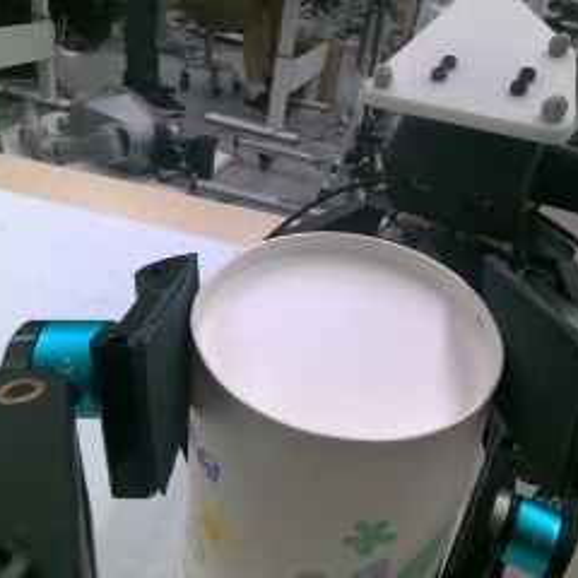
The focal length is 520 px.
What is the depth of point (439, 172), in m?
0.147
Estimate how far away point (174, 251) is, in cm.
44.6
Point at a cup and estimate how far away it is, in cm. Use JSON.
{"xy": [350, 352], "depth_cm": 8.7}
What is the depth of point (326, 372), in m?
0.083
